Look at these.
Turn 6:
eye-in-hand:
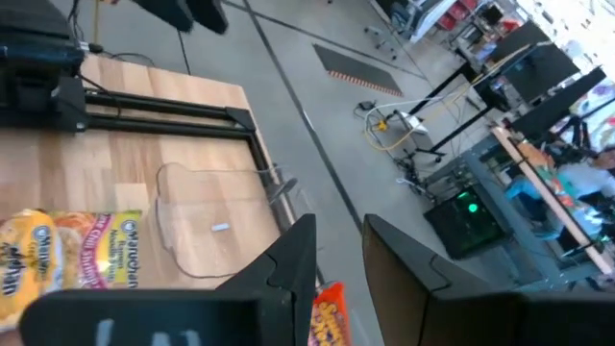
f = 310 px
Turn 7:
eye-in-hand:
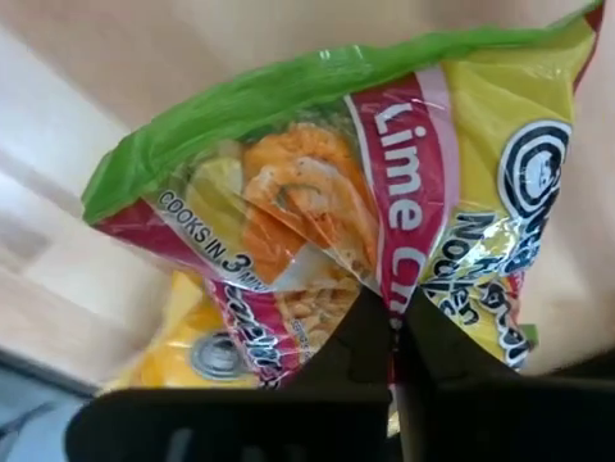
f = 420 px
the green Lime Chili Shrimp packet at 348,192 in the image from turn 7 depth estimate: 92 millimeters
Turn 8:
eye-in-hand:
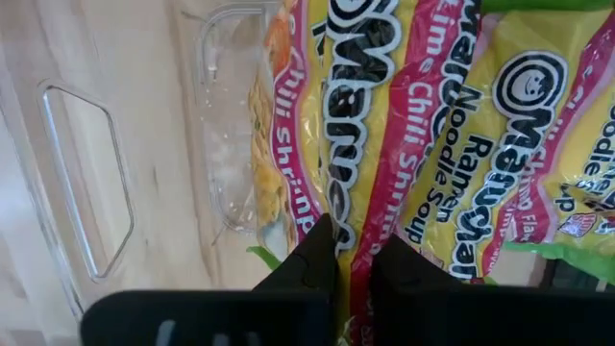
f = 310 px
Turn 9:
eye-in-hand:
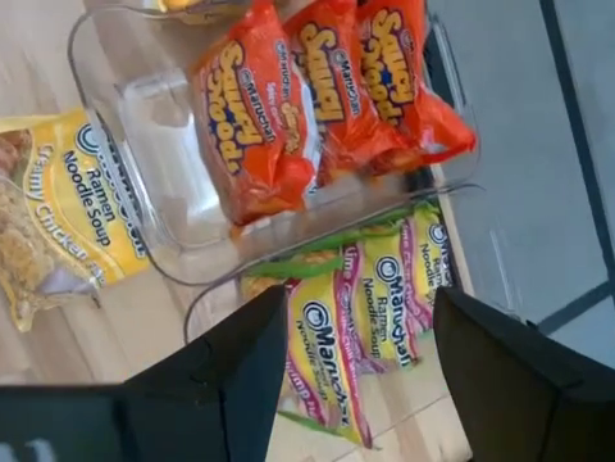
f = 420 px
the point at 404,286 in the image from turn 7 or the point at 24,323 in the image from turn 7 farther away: The point at 24,323 in the image from turn 7
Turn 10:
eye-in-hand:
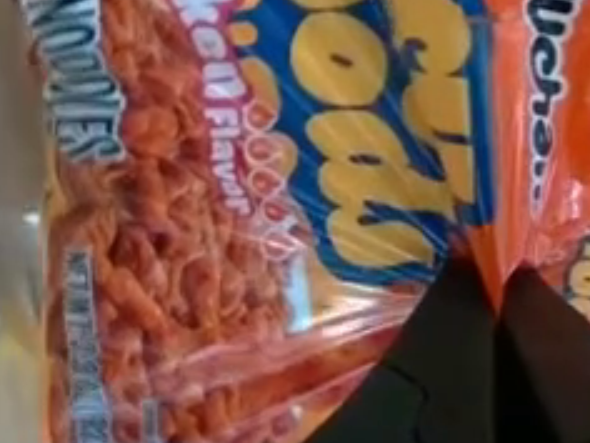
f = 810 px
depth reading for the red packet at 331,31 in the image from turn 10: 102 millimeters
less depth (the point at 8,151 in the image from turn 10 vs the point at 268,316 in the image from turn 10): The point at 268,316 in the image from turn 10
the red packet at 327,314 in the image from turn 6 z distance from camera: 475 millimeters
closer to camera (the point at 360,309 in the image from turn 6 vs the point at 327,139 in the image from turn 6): The point at 360,309 in the image from turn 6
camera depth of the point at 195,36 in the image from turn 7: 116 millimeters
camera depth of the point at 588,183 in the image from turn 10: 101 millimeters
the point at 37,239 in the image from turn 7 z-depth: 163 millimeters
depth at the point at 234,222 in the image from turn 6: 565 millimeters
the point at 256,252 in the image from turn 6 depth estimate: 558 millimeters
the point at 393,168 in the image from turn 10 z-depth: 103 millimeters
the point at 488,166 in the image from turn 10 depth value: 95 millimeters
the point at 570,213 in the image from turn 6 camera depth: 2146 millimeters
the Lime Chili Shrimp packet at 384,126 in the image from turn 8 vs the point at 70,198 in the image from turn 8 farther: The point at 70,198 in the image from turn 8
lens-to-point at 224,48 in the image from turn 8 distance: 182 millimeters
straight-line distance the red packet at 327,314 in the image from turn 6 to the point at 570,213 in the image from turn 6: 2448 millimeters
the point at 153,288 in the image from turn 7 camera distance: 183 millimeters
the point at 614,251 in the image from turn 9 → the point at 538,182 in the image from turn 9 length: 519 millimeters
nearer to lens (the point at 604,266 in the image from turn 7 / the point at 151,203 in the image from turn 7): The point at 151,203 in the image from turn 7
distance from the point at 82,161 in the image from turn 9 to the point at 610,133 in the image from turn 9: 1985 millimeters
